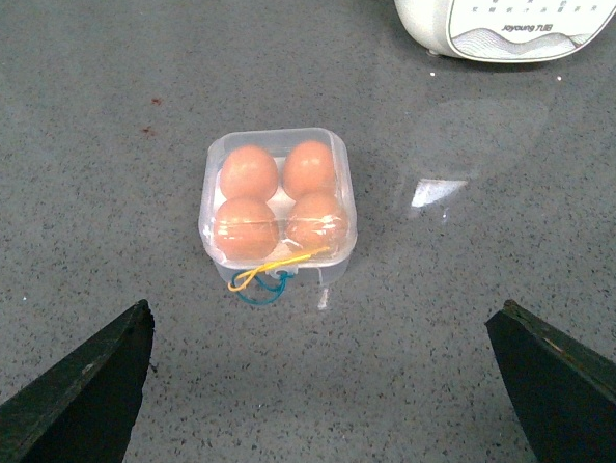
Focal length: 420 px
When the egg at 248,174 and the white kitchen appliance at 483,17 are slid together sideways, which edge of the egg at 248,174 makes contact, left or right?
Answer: Right.
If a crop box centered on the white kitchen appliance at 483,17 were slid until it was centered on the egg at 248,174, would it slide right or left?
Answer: Left.
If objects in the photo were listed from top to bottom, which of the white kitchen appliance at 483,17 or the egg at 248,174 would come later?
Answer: The egg.
